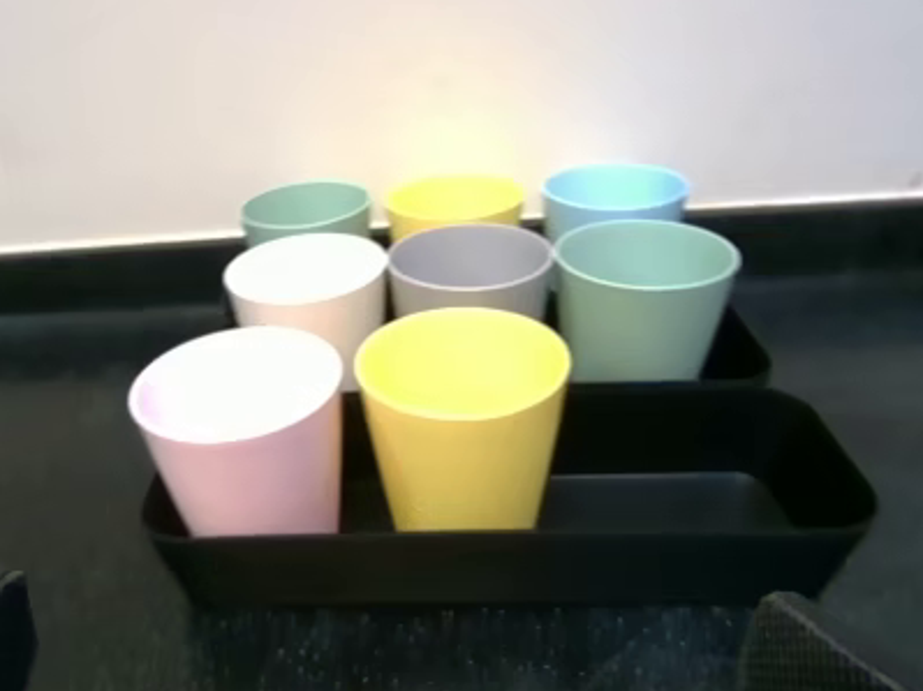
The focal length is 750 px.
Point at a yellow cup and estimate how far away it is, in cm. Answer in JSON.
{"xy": [461, 368], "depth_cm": 33.7}
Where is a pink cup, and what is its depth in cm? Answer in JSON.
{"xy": [234, 396], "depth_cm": 33.4}
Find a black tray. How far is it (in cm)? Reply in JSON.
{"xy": [706, 509], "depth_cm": 34.5}
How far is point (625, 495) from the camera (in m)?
0.356
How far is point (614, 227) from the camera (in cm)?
39.7
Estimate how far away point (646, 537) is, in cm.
27.1
